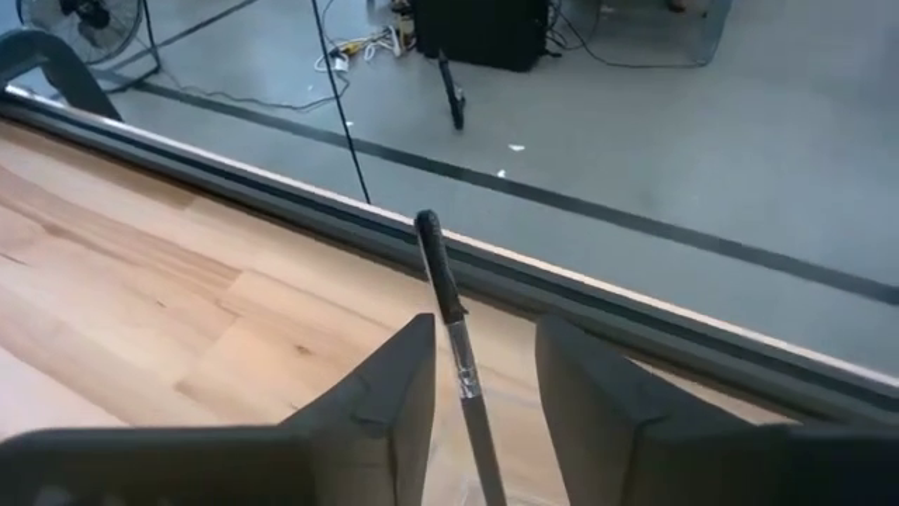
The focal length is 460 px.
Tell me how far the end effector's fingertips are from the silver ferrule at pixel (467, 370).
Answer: 0.7 in.
